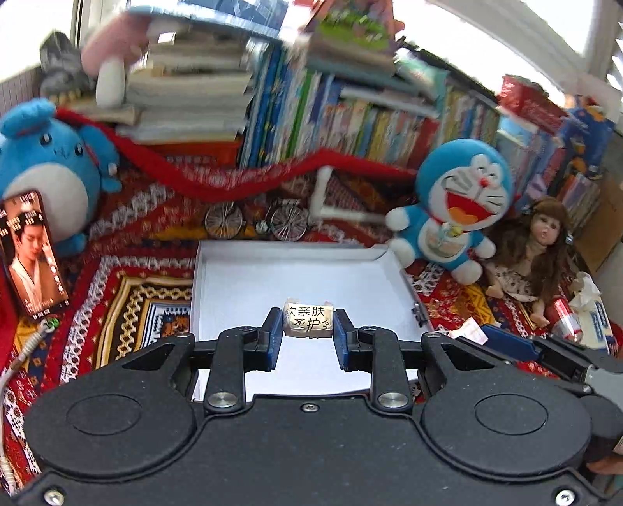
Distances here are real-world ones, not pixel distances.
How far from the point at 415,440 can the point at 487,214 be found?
1.513ft

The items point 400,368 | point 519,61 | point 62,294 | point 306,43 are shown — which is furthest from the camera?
point 519,61

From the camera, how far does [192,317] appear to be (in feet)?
0.986

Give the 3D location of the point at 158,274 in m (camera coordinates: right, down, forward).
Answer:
(-0.210, 0.041, 0.365)

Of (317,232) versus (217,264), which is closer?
(217,264)

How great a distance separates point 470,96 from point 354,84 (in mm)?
287

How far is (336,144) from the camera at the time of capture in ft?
1.696

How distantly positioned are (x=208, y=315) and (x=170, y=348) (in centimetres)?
27.1

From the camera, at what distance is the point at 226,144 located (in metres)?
0.416

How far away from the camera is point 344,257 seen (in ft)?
1.522

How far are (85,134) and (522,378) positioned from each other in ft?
1.617

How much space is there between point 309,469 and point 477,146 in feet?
1.542

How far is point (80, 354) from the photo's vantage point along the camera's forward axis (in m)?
0.245

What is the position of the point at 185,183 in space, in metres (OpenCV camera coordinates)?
(-0.193, -0.097, 0.418)

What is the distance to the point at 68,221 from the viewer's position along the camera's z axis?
11.84 inches

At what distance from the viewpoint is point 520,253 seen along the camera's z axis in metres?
0.476

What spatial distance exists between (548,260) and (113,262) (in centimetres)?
78.9

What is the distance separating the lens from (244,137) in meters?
0.449

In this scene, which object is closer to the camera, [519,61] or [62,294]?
[62,294]

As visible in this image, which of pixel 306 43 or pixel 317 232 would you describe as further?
pixel 317 232

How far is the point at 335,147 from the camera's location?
520mm

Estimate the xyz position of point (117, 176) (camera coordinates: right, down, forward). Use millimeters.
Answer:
(-315, -112, 390)

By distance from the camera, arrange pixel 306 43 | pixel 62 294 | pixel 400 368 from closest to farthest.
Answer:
pixel 400 368 < pixel 62 294 < pixel 306 43
